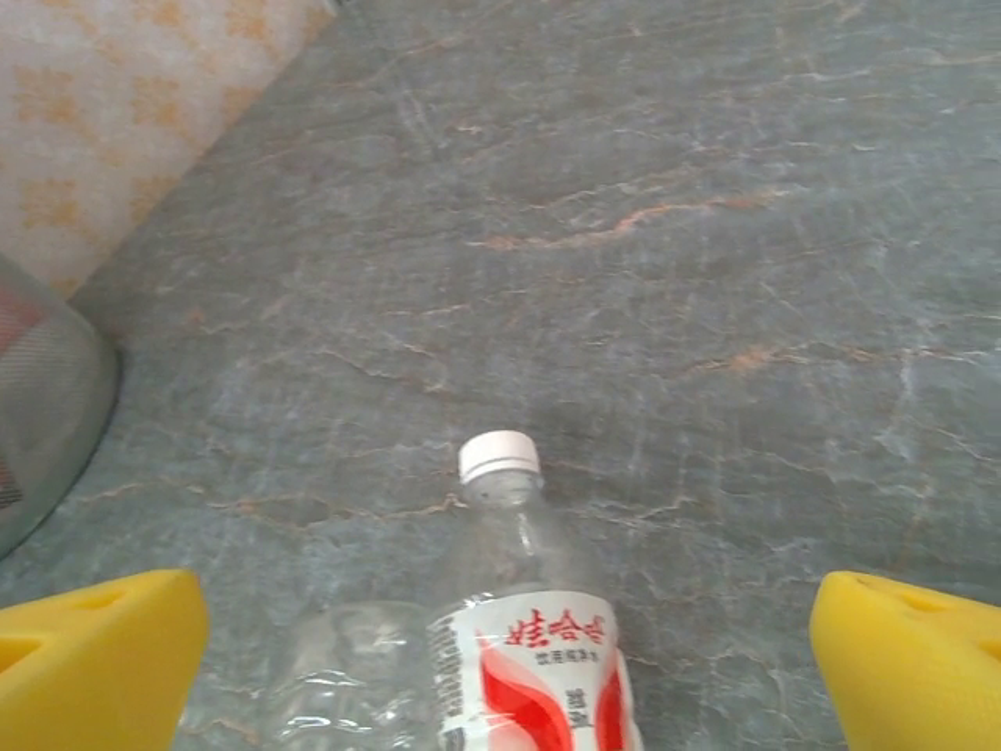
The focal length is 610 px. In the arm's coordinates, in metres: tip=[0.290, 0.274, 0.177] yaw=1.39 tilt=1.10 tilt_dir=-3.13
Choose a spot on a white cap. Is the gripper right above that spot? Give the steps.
White cap: pixel (502, 449)
Going straight down, the gripper lands at: (667, 712)
Error right in the picture: about -0.045 m
Error up in the picture: about 0.088 m
Picture right, in the arm's axes = (cos(yaw), sin(yaw)) = (cos(1.39), sin(1.39)) = (0.180, 0.984)
Picture up, in the arm's axes = (-sin(yaw), cos(yaw)) = (-0.984, 0.180)
Move = error right * picture right + error up * picture up = -0.045 * (0.180, 0.984) + 0.088 * (-0.984, 0.180) = (-0.095, -0.028) m
New position = tip + move = (0.290, 0.274) + (-0.095, -0.028) = (0.195, 0.246) m
Length of the move = sqrt((-0.095)^2 + (-0.028)^2) = 0.099 m
Lined up (within 0.02 m)? 0.099 >= 0.02, so no
